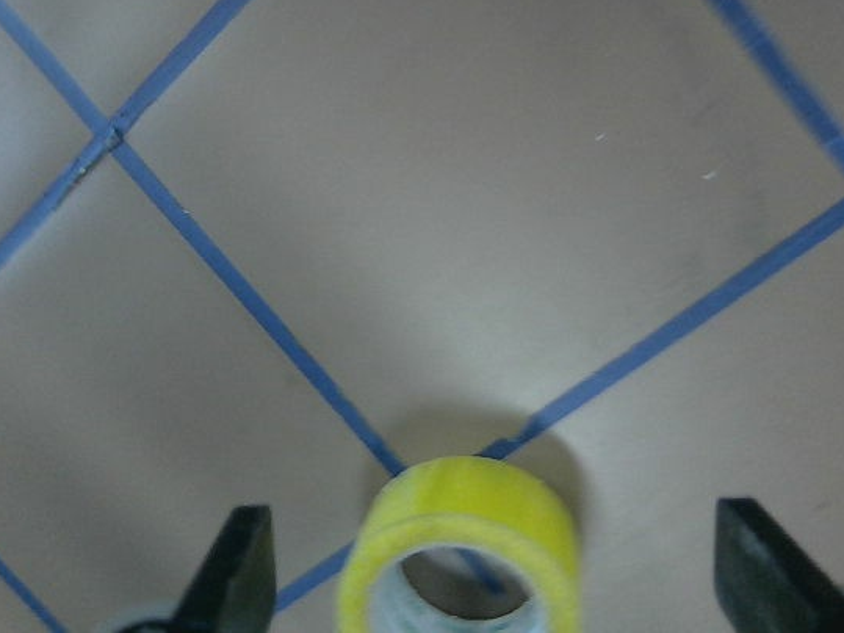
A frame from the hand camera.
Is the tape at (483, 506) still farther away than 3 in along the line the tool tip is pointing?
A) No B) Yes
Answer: B)
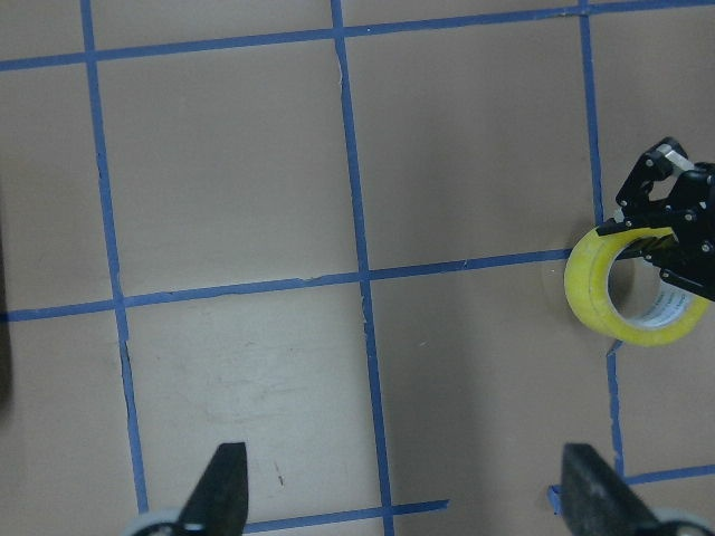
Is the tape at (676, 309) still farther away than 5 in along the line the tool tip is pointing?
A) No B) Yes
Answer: B)
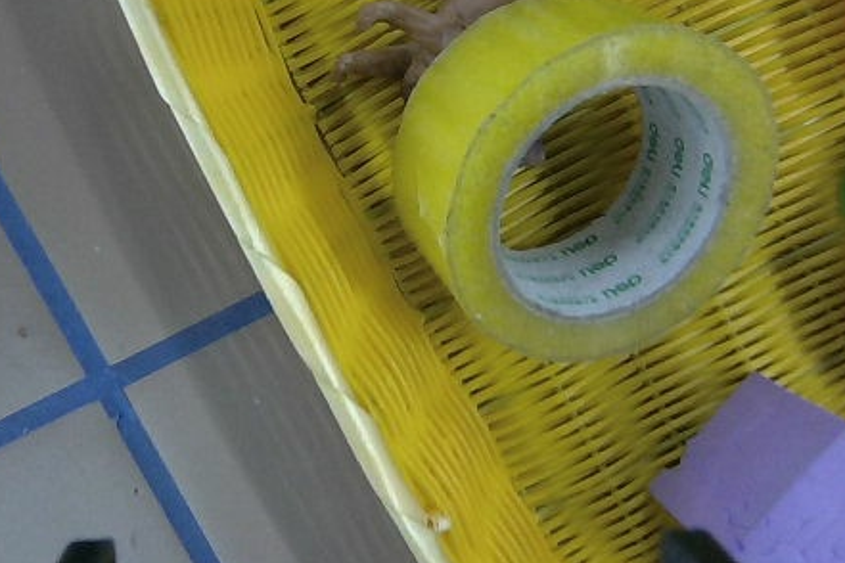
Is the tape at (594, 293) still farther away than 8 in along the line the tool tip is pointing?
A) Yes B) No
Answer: B)
